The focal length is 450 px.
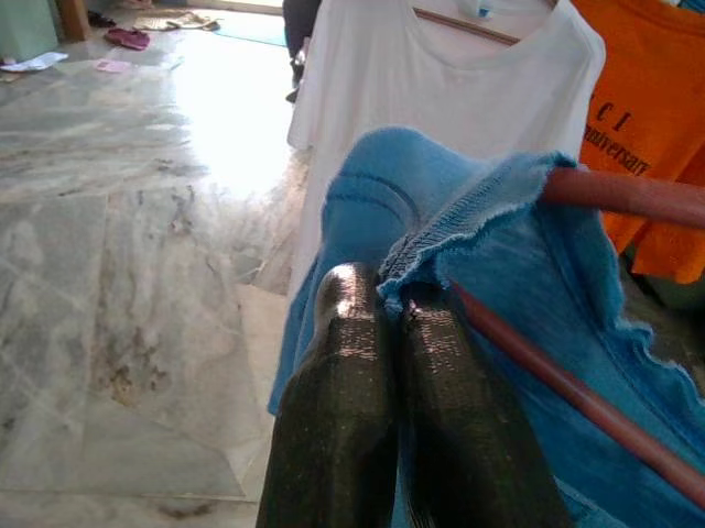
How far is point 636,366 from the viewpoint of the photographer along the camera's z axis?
0.119 metres

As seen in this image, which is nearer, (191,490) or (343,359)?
(343,359)

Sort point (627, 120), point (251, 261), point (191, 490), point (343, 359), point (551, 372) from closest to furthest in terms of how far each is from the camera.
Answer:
point (343, 359), point (551, 372), point (627, 120), point (191, 490), point (251, 261)

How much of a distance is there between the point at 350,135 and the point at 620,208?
63.5cm

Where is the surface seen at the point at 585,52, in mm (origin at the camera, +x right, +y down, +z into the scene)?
(241, -224, 462)

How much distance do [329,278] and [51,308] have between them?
114.3 cm

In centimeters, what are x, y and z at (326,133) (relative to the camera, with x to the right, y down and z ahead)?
(-4.8, -21.1, 71.3)

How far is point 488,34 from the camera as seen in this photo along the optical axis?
1.707 ft

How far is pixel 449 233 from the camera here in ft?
0.277

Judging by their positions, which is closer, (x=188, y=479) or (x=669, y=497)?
(x=669, y=497)

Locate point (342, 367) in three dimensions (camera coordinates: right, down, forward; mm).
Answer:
(-2, 14, 61)

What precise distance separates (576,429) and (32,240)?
1.357 m

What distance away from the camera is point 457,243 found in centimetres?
8.3

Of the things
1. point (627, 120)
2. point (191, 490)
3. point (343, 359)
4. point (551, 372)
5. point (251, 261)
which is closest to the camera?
point (343, 359)

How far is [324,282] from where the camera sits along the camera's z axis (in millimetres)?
87

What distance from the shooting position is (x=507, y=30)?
0.505 meters

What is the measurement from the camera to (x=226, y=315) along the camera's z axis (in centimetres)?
104.3

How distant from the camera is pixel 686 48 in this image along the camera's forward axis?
524mm

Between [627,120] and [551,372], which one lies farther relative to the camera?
[627,120]

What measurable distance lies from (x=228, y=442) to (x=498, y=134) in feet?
2.345

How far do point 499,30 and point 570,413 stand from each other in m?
0.514

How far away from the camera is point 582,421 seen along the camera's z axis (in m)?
0.117

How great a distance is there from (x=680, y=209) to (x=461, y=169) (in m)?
0.054
